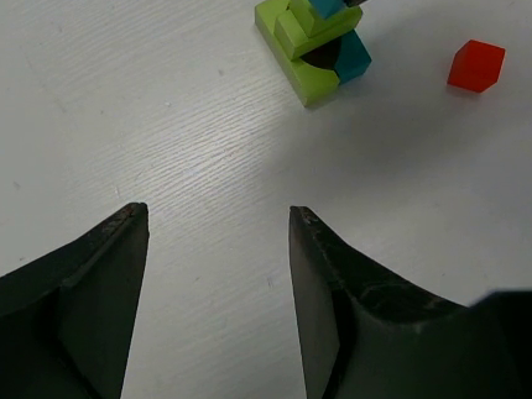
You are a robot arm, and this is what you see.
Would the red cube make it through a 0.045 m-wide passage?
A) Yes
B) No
A)
